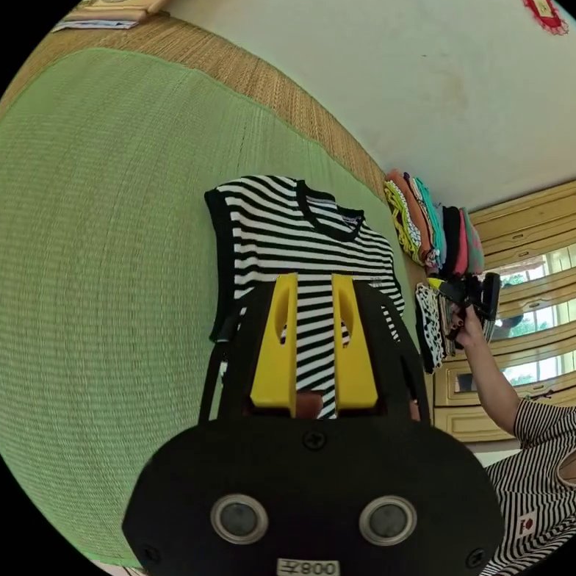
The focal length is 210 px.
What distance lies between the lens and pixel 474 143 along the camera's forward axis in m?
0.491

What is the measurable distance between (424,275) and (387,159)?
549 mm

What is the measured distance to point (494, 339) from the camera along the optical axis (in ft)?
2.815

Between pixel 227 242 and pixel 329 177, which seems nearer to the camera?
pixel 227 242

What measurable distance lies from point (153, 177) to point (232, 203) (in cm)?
9.2

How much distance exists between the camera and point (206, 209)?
0.210m

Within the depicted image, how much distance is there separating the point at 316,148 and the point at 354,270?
281 millimetres

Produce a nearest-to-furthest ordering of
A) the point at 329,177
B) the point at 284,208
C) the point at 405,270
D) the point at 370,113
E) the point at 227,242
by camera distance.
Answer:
the point at 227,242
the point at 284,208
the point at 329,177
the point at 370,113
the point at 405,270

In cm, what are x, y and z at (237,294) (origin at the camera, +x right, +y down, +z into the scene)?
(-5.2, 0.6, 21.2)

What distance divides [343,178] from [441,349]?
26.11 inches

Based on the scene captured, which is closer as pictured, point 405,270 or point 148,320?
point 148,320

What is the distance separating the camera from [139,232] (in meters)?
0.160

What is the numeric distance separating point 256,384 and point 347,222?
0.395 metres

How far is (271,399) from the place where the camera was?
0.064 meters

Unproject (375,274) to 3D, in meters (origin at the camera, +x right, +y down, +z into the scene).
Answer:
(0.202, -0.031, 0.449)

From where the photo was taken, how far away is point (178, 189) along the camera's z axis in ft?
0.625

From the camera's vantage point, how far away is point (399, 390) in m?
0.060

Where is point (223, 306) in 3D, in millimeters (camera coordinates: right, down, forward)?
(-65, 19, 203)

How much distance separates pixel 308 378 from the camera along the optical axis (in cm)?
26.0

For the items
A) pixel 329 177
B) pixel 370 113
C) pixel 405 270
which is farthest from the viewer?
pixel 405 270

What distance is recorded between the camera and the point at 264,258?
0.811 feet

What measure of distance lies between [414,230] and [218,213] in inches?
26.82

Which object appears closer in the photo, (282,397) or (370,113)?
(282,397)
